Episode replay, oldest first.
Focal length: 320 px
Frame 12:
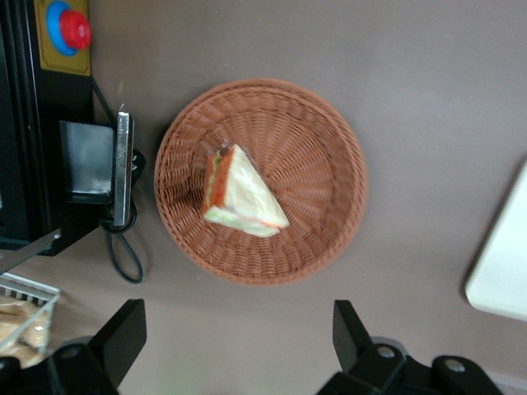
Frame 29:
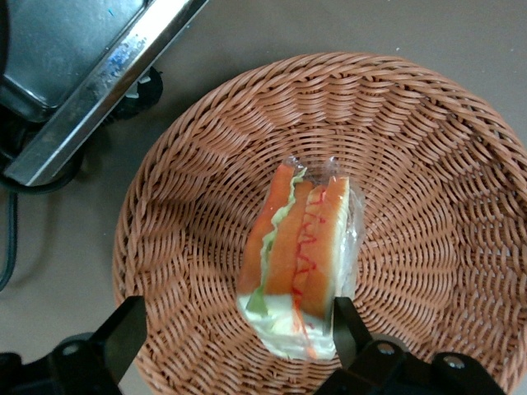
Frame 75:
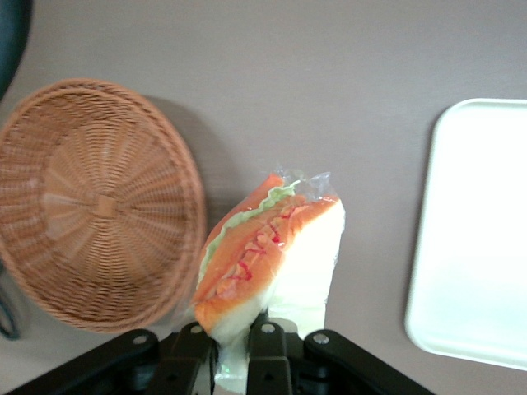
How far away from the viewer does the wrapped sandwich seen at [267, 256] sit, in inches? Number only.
5.4
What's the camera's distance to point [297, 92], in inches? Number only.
13.8
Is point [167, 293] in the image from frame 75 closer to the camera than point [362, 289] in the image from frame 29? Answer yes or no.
no
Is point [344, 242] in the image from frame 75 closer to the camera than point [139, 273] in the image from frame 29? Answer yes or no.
no
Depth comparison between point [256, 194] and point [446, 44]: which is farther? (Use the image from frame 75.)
point [446, 44]
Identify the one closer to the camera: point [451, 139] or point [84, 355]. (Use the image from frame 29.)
point [84, 355]
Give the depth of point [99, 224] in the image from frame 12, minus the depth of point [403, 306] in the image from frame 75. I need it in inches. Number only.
6.0
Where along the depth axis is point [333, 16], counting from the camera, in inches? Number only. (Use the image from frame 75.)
13.1
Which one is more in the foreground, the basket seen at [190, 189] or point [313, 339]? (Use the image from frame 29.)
point [313, 339]
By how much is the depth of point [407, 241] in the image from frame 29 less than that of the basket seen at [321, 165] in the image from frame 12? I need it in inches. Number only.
8.6
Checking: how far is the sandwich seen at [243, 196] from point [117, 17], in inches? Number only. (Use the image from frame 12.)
12.0
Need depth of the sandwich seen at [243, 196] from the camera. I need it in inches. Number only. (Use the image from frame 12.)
15.8
